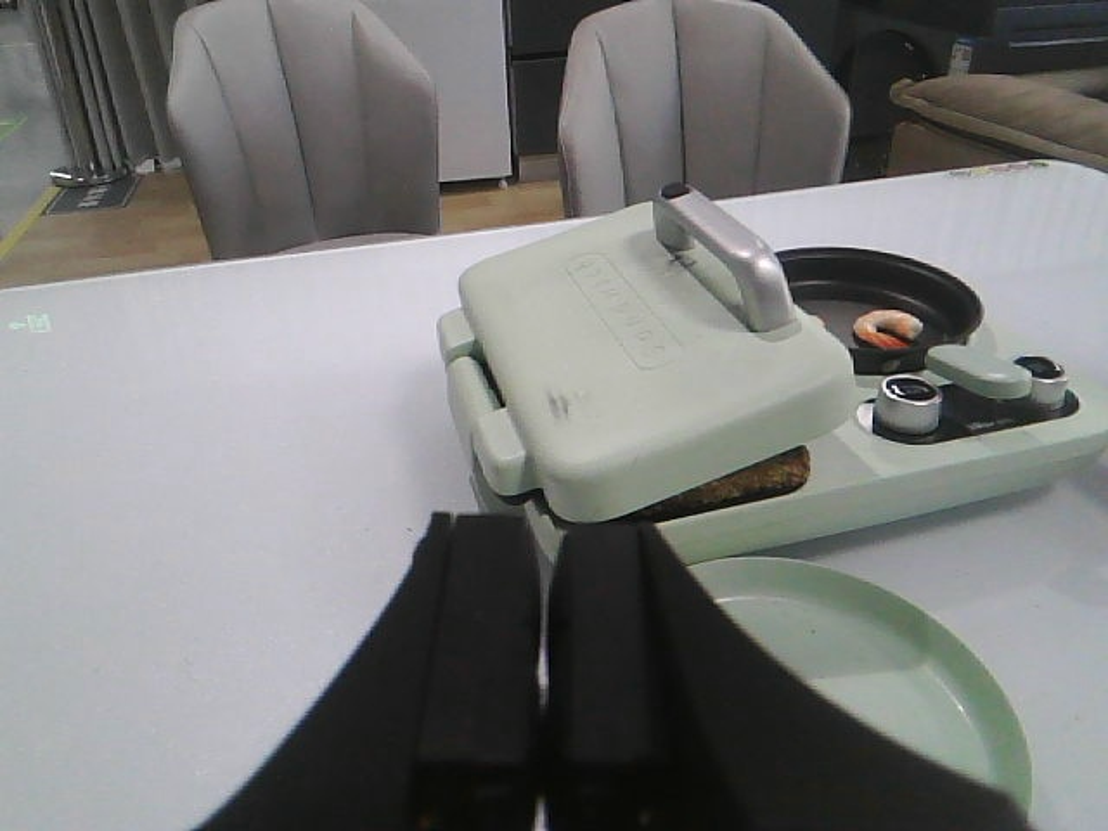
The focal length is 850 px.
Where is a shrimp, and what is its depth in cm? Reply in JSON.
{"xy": [887, 328], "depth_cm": 57.6}
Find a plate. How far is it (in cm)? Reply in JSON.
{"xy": [859, 644], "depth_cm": 41.4}
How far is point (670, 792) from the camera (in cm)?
7.6
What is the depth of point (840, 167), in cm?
137.2
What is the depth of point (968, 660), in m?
0.38
